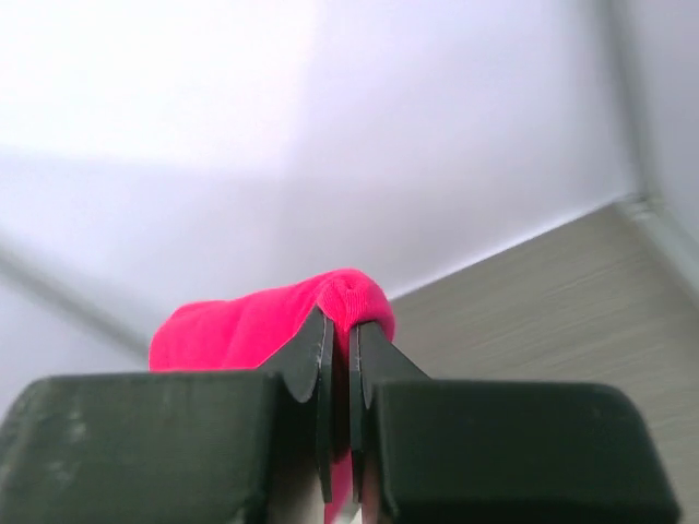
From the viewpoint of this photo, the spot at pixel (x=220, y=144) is 0.737 m away.
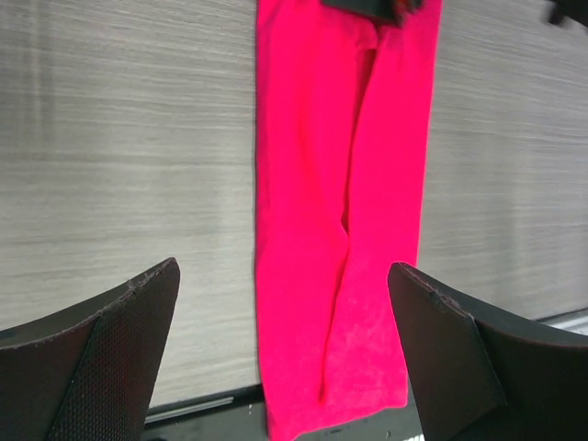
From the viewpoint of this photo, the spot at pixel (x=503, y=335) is 0.073 m away.
